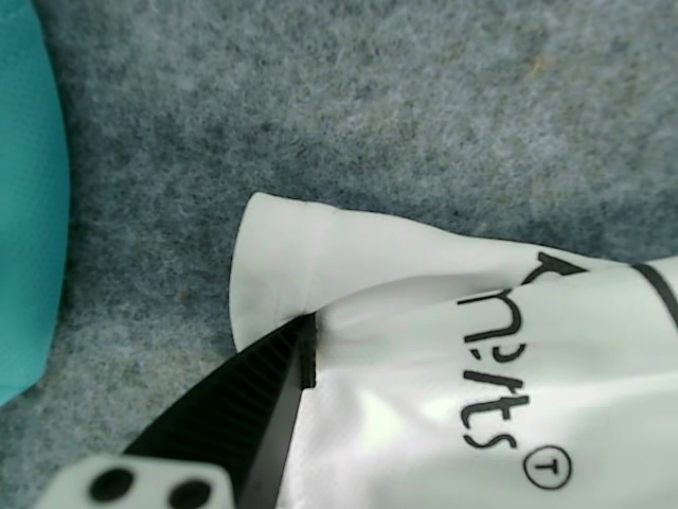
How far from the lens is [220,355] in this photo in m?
0.13

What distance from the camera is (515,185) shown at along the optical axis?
0.11 m

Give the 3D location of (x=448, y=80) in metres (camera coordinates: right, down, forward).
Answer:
(0.024, -0.038, 0.104)

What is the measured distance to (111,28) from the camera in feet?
0.33

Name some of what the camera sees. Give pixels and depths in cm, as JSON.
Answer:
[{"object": "white shirt", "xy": [445, 339], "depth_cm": 11.4}]

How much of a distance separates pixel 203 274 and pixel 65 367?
4.8cm

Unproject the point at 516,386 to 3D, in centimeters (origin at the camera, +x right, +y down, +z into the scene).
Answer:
(4.2, 3.1, 11.3)

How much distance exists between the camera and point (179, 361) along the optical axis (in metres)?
0.13

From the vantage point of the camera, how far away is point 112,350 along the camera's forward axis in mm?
126

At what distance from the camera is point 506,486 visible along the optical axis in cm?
11.8

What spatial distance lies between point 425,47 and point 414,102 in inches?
0.44

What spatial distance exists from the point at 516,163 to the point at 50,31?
10.6 centimetres

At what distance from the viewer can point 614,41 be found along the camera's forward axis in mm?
101

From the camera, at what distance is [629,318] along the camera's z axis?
0.11 meters

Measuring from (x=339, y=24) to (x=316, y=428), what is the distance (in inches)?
3.70
